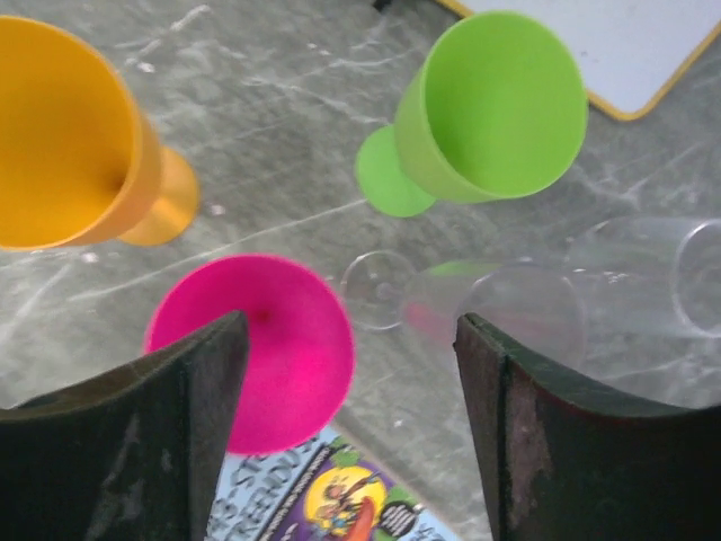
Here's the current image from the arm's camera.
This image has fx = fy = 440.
The spot at pixel (101, 188) or the spot at pixel (107, 284), which one's closer?
[A] the spot at pixel (101, 188)
[B] the spot at pixel (107, 284)
A
Distance of the spot at pixel (481, 512) from camera < 20 centimeters?
[A] Yes
[B] No
B
In terms of depth, which comes first from the camera: the spot at pixel (660, 138) or the spot at pixel (207, 271)?
[A] the spot at pixel (660, 138)
[B] the spot at pixel (207, 271)
B
Which is the more distant of the spot at pixel (686, 255) and the spot at pixel (62, 379)?
[A] the spot at pixel (62, 379)
[B] the spot at pixel (686, 255)
A
